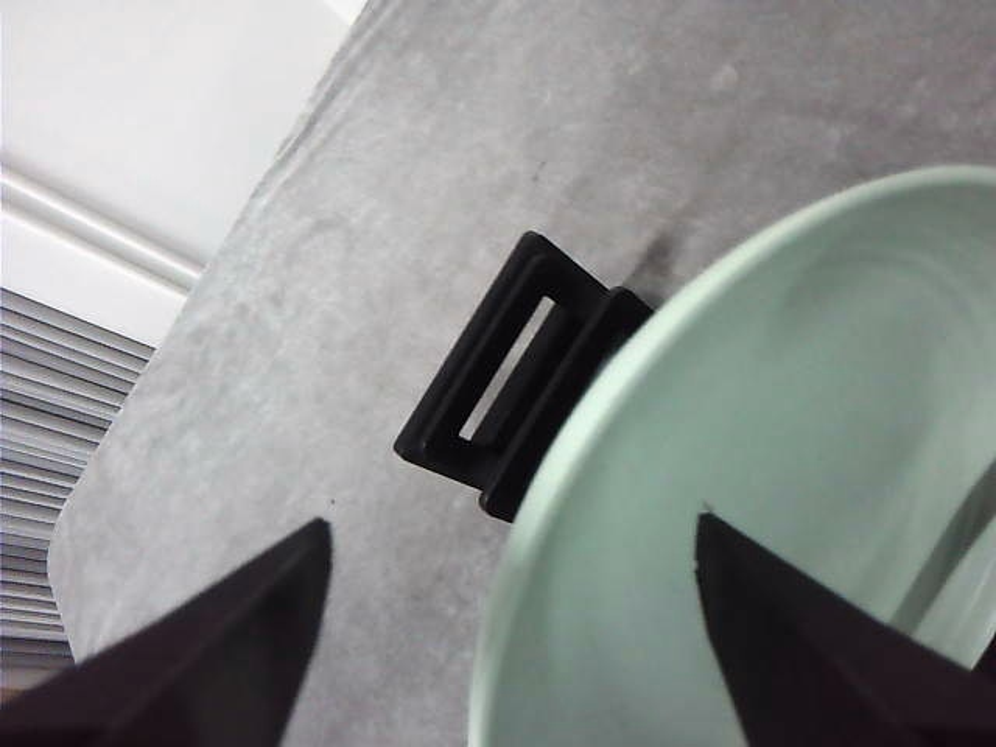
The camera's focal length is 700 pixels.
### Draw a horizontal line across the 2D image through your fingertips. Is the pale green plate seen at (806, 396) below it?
No.

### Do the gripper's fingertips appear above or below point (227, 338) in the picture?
The gripper's fingertips appear below point (227, 338) in the picture.

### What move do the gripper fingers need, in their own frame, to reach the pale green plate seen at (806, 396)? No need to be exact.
Your fingertips get to the pale green plate if you move the hand 7 cm right, 1 cm up and 4 cm forward.

